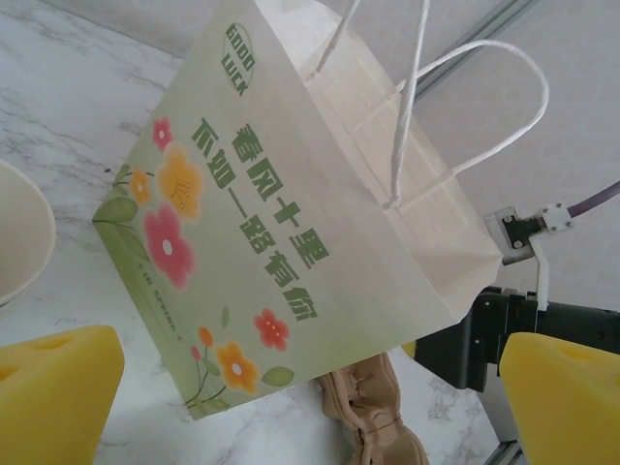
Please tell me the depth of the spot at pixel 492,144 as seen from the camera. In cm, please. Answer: That's 75.3 centimetres.
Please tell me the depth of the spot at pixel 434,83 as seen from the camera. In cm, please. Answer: That's 83.2 centimetres.
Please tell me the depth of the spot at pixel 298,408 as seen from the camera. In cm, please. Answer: That's 41.0 centimetres.
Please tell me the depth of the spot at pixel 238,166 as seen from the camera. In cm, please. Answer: That's 21.8 centimetres.
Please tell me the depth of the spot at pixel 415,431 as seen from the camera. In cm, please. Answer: That's 51.6 centimetres.
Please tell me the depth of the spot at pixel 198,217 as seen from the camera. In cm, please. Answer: That's 25.3 centimetres.
